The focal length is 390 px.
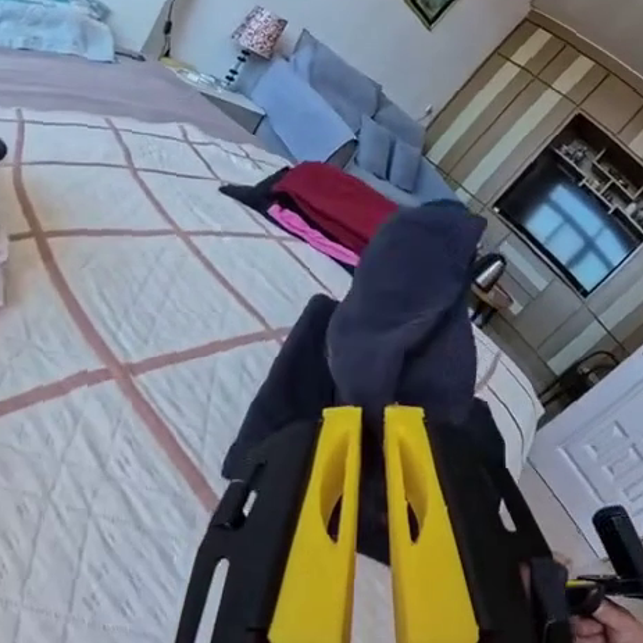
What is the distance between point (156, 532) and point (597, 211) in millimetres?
4040

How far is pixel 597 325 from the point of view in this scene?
2.932m

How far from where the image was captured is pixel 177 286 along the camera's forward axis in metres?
0.388

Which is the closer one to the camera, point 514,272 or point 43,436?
point 43,436

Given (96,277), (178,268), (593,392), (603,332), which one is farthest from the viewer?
(603,332)

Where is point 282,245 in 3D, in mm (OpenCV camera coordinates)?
(-61, -120, 614)

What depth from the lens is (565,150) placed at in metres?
3.219

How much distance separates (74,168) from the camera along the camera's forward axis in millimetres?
467

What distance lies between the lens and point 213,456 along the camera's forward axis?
25.6cm

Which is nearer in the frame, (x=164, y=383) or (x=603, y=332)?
(x=164, y=383)

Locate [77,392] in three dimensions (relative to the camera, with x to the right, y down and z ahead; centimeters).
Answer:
(-16.7, 3.9, 23.5)

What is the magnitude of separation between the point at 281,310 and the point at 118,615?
0.357m

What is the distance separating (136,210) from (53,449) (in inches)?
13.82

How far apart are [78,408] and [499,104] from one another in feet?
13.634

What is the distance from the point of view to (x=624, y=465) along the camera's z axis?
1.563 metres

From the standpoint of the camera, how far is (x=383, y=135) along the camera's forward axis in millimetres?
2797

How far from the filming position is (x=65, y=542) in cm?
15.7

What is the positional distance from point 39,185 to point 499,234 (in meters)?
3.692

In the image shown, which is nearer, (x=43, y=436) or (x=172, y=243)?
(x=43, y=436)

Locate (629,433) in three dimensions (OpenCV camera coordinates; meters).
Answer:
(1.599, 0.498, 1.562)

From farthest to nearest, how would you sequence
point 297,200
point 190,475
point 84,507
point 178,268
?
1. point 297,200
2. point 178,268
3. point 190,475
4. point 84,507

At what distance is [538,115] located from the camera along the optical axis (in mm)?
3101

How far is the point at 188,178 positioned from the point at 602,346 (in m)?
3.523
